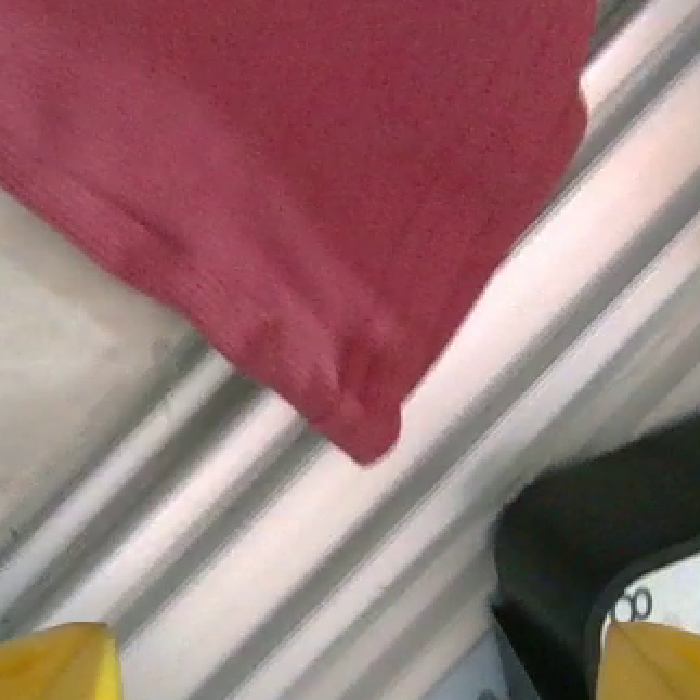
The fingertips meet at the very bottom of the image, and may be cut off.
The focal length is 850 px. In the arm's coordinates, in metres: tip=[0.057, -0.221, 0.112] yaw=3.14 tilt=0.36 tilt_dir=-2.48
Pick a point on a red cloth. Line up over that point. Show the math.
Red cloth: at (269, 57)
Going straight down, the gripper lands at: (225, 411)
Error right in the picture: about 0.011 m
Error up in the picture: about 0.072 m
Picture right, in the arm's axes = (cos(yaw), sin(yaw)) = (cos(3.14), sin(3.14)) = (-1.000, 0.002)
Picture up, in the arm's axes = (-sin(yaw), cos(yaw)) = (-0.002, -1.000)
Move = error right * picture right + error up * picture up = 0.011 * (-1.000, 0.002) + 0.072 * (-0.002, -1.000) = (-0.011, -0.072) m
Target = tip + move = (0.057, -0.221) + (-0.011, -0.072) = (0.046, -0.293) m
Length of the move = sqrt((-0.011)^2 + (-0.072)^2) = 0.073 m
Lined up before moving (within 0.02 m)? 0.073 >= 0.02, so no
